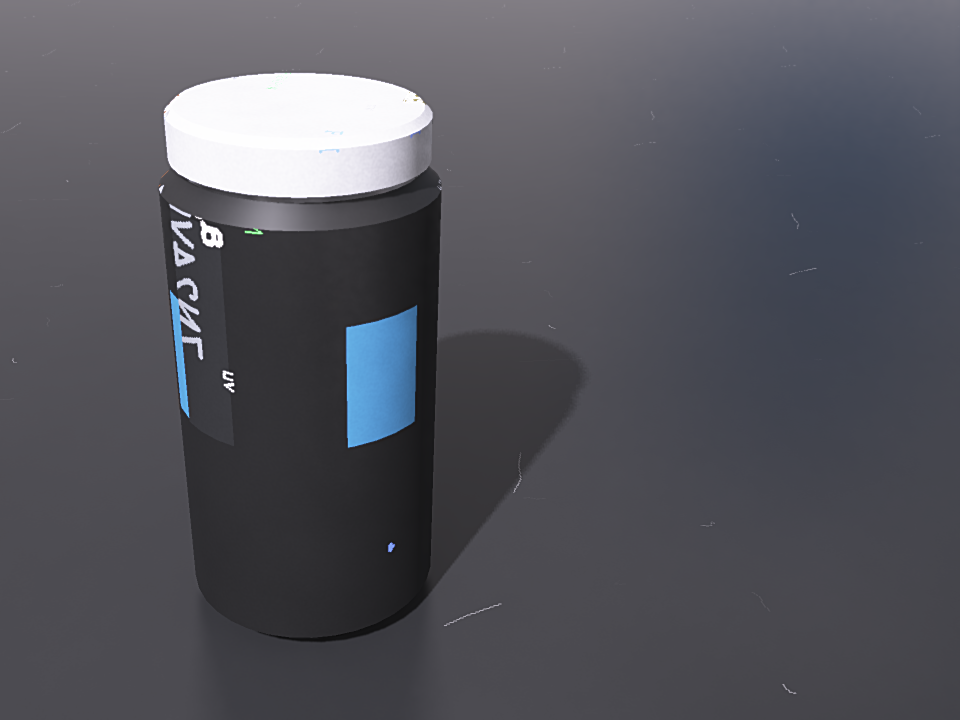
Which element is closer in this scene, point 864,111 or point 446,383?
point 446,383

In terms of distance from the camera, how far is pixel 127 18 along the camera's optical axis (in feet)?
3.519

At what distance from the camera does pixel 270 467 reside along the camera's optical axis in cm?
27.6

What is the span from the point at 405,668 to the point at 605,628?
60 mm

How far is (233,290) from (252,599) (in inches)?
3.64

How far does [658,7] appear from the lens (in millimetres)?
1266

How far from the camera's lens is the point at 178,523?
35.5 cm

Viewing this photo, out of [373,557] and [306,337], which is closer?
[306,337]

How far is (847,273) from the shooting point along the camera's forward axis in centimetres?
57.0

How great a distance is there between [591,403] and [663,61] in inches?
25.78

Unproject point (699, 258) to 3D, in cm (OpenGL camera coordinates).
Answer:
(11.7, 5.4, -58.0)

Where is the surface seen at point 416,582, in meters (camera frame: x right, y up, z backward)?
(-0.018, -0.065, -0.317)

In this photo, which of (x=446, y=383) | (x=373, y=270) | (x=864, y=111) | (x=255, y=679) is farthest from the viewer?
(x=864, y=111)

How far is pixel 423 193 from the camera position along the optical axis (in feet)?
0.874

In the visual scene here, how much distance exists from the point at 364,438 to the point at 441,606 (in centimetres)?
7.4

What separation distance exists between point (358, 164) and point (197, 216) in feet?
0.129

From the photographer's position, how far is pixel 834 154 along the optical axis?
2.507 feet

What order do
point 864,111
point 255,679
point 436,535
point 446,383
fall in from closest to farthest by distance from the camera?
point 255,679, point 436,535, point 446,383, point 864,111

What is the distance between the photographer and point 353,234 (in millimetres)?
250

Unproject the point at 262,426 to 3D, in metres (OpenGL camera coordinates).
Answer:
(-0.054, -0.016, -0.270)

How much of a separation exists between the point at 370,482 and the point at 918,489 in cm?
21.6

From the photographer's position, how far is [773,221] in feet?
2.087

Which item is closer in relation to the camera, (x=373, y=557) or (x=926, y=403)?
(x=373, y=557)
